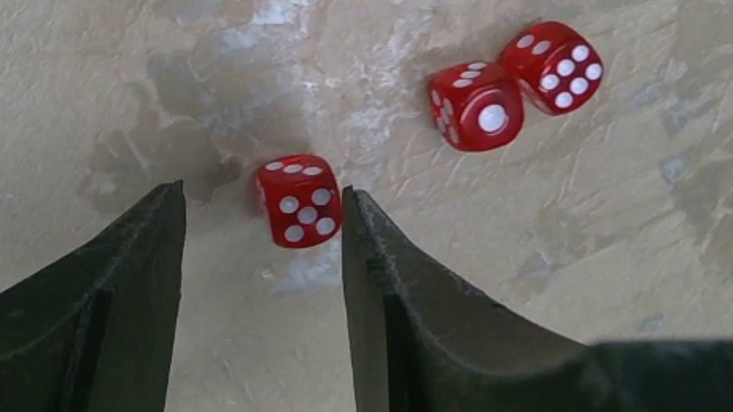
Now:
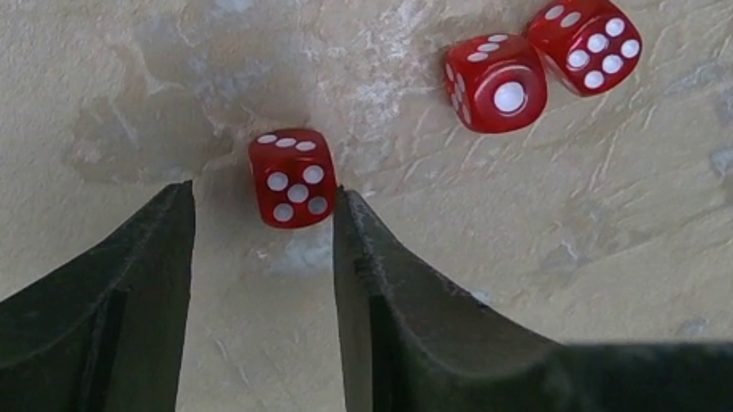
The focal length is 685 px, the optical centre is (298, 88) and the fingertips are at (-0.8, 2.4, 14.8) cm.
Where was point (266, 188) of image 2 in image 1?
[279, 211]
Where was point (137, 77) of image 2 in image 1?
[150, 111]
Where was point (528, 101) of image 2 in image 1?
[508, 121]
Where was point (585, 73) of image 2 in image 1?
[556, 95]
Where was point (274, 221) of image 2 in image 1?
[284, 242]
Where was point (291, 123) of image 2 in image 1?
[293, 150]
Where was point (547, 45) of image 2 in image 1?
[522, 70]
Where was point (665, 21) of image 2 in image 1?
[618, 46]
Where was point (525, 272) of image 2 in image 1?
[505, 279]
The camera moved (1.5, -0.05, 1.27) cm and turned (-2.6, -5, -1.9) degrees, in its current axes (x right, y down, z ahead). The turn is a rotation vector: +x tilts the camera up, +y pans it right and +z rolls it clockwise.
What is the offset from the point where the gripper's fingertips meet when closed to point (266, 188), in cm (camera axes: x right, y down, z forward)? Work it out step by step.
Same point in image 1: (279, 211)
Lens distortion: small
Corrected for the turn = (279, 211) rotated by (2.6, 5, 1.9) degrees = (335, 180)
Shift in x = 335 - 266 = 69 px
Pixels from centre = 335 - 298 = 37 px
Depth = (focal length × move right - pixels from centre × move ahead) / shift = (685 × 1.5 - 37 × 1.27) / 69 = (1027.5 - 46.99) / 69 = 980.51 / 69 = 14.2 cm
Right of the camera = (x - centre x) × depth / focal length = (266 - 298) × 14.2 / 685 = -0.7 cm
Down from the camera = (y - centre y) × depth / focal length = (188 - 88) × 14.2 / 685 = 2.1 cm
From the fingertips = (right, down, depth) - fingertips = (-0.7, 2.1, 14.2) - (-0.8, 2.4, 14.8) = (0.1, -0.3, -0.6) cm
Would the fingertips close on that exact spot? yes
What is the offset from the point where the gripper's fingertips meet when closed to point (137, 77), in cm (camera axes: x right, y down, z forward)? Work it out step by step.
Same point in image 1: (150, 111)
Lens distortion: small
Corrected for the turn = (150, 111) rotated by (2.6, 5, 1.9) degrees = (211, 76)
Shift in x = 211 - 137 = 74 px
Pixels from centre = 211 - 298 = -87 px
Depth = (focal length × move right - pixels from centre × move ahead) / shift = (685 × 1.5 - (-87) × 1.27) / 74 = (1027.5 - (-110.49)) / 74 = 1137.99 / 74 = 15.4 cm
Right of the camera = (x - centre x) × depth / focal length = (137 - 298) × 15.4 / 685 = -3.6 cm
Down from the camera = (y - centre y) × depth / focal length = (77 - 88) × 15.4 / 685 = -0.2 cm
From the fingertips = (right, down, depth) - fingertips = (-3.6, -0.2, 15.4) - (-0.8, 2.4, 14.8) = (-2.8, -2.6, 0.6) cm
Would the fingertips close on that exact spot? no
